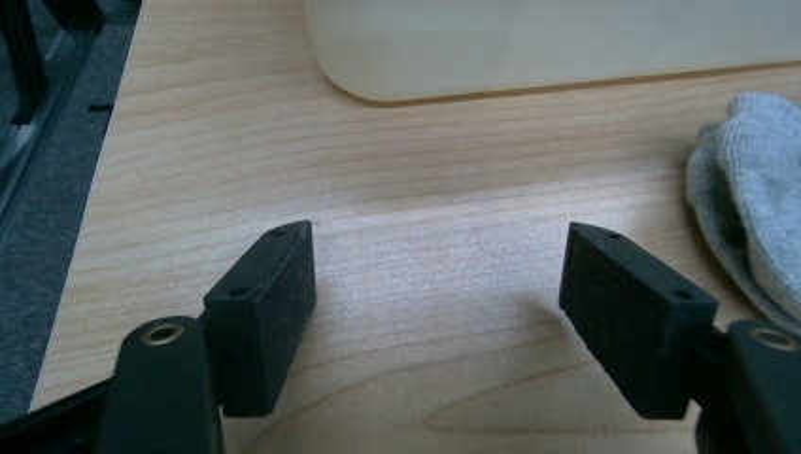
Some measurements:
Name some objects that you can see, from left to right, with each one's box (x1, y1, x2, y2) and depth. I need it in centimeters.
white plastic bin: [304, 0, 801, 100], 11.9 cm
gray cloth: [686, 93, 801, 333], 10.0 cm

